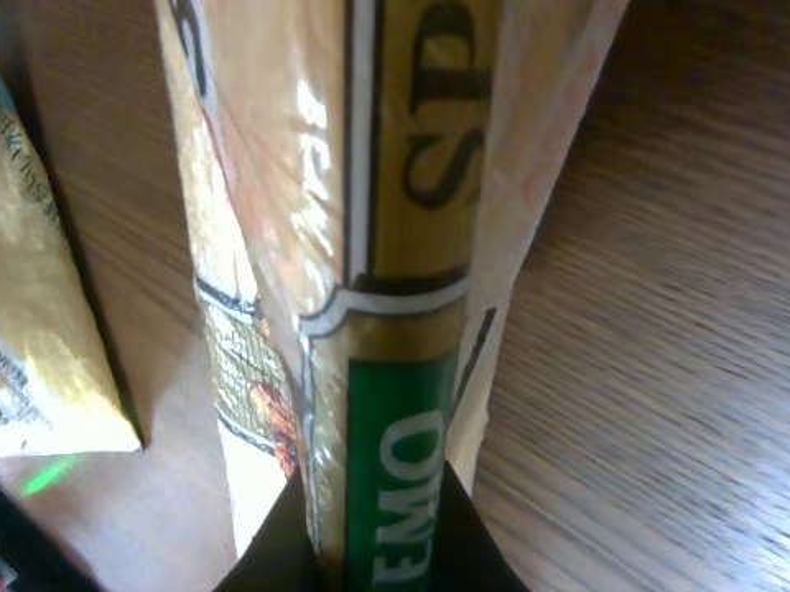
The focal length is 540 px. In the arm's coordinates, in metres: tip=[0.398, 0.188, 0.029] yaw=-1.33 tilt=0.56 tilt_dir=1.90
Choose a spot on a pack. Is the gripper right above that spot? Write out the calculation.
Pack: at (384, 247)
Spot straight below the gripper: (460, 379)
Gap right in the picture ~ 0.015 m, ignoring height (the point only appears left of the landing spot because of the viewpoint)
Gap up in the picture ~ 0.057 m
Picture right, in the arm's axes = (cos(yaw), sin(yaw)) = (cos(-1.33), sin(-1.33)) = (0.238, -0.971)
Picture up, in the arm's axes = (-sin(yaw), cos(yaw)) = (0.971, 0.238)
Move = gap right * picture right + gap up * picture up = 0.015 * (0.238, -0.971) + 0.057 * (0.971, 0.238) = (0.059, -0.001) m
Goal = tip + move = (0.398, 0.188) + (0.059, -0.001) = (0.457, 0.187) m
Length of the move = sqrt(0.059**2 + (-0.001)**2) = 0.059 m
Lined up (within 0.02 m)? 0.059 >= 0.02, so no
